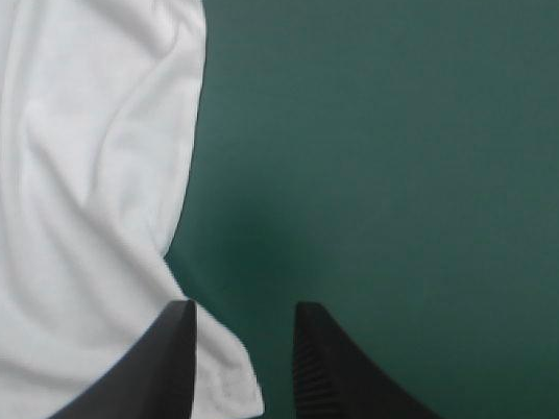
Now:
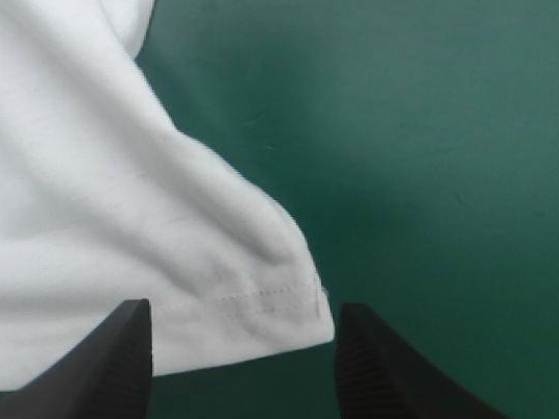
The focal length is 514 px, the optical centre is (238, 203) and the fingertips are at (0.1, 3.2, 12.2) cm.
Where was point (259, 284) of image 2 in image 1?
[223, 380]
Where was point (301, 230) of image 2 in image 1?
[247, 350]
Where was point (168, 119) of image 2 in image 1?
[179, 288]
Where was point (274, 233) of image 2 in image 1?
[232, 350]
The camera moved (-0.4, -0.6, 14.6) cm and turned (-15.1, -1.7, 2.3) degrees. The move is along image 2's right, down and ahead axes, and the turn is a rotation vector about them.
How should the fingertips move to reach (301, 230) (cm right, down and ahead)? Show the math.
In image 1: (247, 350)
Lens distortion: small
With the camera's turn undone = (247, 350) rotated by (15.1, 1.7, -2.3) degrees = (265, 210)
Parallax in x = 265 - 301 = -36 px
Pixels from centre = 265 - 238 = 27 px
Depth = (focal length * move right - pixels from centre * move ahead) / parallax = (514 * (-0.4) - 27 * 14.6) / (-36) = (-205.6 - 394.2) / (-36) = -599.8 / (-36) = 16.7 cm
Right of the camera = (x - centre x) * depth / focal length = (301 - 238) * 16.7 / 514 = 2.0 cm
Down from the camera = (y - centre y) * depth / focal length = (230 - 203) * 16.7 / 514 = 0.9 cm
Offset = (right, down, depth) - fingertips = (2.0, 0.9, 16.7) - (0.1, 3.2, 12.2) = (1.9, -2.3, 4.5) cm
If I closed now, would that point be between the fingertips? no
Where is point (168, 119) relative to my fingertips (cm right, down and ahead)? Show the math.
In image 1: (179, 288)
Lens distortion: small, but the point shifts too little to triangulate reliably
Depth by eye: about 14.6 cm
Right of the camera = (x - centre x) * depth / focal length = (168 - 238) * 14.6 / 514 = -2.0 cm
Down from the camera = (y - centre y) * depth / focal length = (119 - 203) * 14.6 / 514 = -2.4 cm
Offset = (right, down, depth) - fingertips = (-2.0, -2.4, 14.6) - (0.1, 3.2, 12.2) = (-2.1, -5.6, 2.4) cm
If I closed now, would that point be between the fingertips? no
